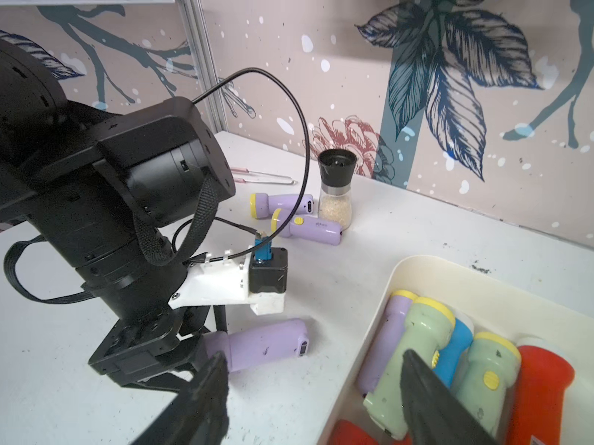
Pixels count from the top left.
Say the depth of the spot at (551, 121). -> approximately 37.2 cm
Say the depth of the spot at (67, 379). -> approximately 31.3 cm
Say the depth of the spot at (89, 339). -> approximately 34.6 cm
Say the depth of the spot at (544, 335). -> approximately 26.3 cm
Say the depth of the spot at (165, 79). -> approximately 70.7 cm
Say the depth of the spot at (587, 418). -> approximately 23.4 cm
